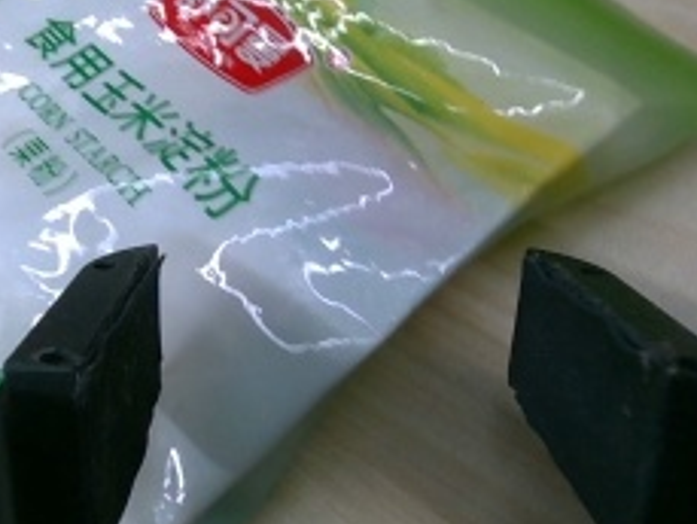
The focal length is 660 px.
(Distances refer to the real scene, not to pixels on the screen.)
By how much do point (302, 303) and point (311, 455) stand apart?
4.6 centimetres

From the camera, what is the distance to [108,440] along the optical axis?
67 millimetres

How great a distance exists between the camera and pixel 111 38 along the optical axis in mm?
131

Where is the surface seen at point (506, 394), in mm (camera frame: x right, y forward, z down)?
(27, 122, 23)

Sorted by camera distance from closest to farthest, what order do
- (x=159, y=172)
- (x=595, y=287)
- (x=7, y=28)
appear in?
(x=595, y=287) → (x=159, y=172) → (x=7, y=28)

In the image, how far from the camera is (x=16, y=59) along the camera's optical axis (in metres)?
0.131

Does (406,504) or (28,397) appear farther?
(406,504)

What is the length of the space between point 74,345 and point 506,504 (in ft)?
0.269

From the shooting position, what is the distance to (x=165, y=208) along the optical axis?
9.5cm

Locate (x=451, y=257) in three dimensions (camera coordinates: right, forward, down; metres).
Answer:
(0.014, 0.093, -0.001)

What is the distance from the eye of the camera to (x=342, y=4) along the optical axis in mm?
127

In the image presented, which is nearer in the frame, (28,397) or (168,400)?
(28,397)

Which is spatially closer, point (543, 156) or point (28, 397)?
point (28, 397)

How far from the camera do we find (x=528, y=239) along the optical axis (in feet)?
0.424

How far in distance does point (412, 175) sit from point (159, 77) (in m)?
0.060

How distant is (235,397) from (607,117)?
7.9cm

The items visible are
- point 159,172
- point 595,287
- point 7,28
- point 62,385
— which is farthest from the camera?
point 7,28

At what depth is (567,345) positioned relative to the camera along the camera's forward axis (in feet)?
0.280

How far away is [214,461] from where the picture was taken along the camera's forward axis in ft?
0.297

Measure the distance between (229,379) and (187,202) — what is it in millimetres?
26

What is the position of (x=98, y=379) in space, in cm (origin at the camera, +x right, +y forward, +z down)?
(-2.5, 6.4, 1.2)

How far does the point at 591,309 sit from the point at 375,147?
0.037 m

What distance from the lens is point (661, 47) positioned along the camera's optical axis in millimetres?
127
